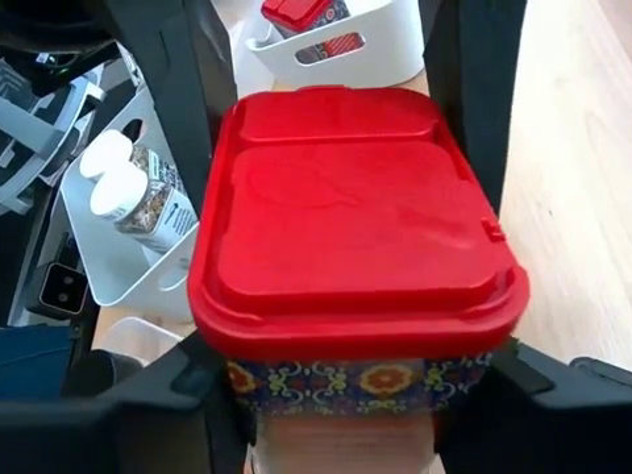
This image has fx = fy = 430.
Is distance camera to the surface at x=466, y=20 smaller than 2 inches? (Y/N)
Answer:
N
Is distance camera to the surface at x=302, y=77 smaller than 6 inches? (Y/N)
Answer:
N
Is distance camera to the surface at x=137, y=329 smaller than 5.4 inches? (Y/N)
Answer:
N
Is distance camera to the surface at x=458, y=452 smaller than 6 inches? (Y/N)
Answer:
Y
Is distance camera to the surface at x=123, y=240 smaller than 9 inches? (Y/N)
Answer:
N
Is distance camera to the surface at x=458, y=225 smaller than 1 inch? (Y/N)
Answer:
N
